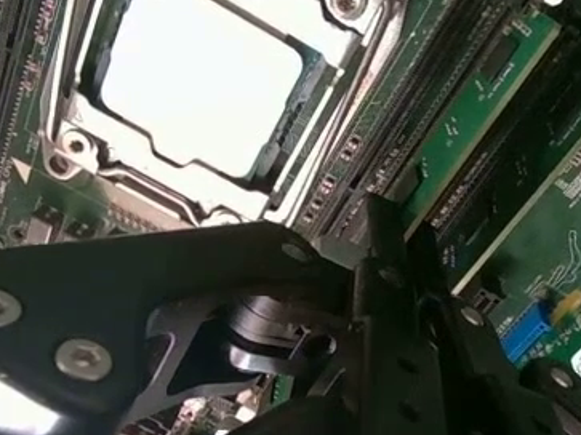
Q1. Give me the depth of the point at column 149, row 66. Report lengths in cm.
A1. 16.3

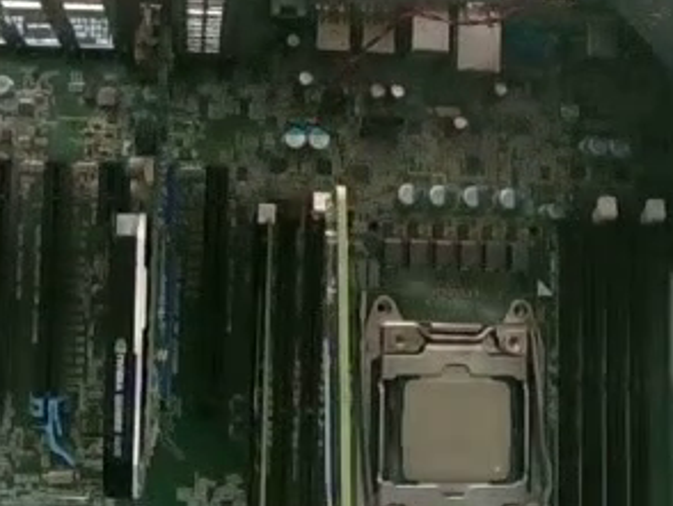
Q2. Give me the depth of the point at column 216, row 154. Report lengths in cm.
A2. 35.6

